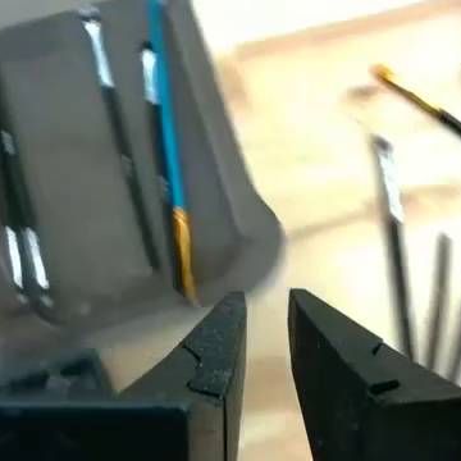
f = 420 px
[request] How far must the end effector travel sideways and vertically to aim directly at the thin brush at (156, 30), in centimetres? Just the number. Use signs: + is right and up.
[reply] -5.2, 8.5
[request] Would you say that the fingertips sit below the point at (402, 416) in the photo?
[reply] no
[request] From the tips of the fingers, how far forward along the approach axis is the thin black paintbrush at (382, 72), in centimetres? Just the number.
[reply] 16.4
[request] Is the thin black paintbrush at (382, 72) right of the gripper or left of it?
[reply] right
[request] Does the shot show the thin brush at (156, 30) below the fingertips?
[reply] no
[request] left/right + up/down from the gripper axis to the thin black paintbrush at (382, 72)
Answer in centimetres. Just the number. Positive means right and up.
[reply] 8.0, 6.2
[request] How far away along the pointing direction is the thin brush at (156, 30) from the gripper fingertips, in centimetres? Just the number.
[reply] 16.9
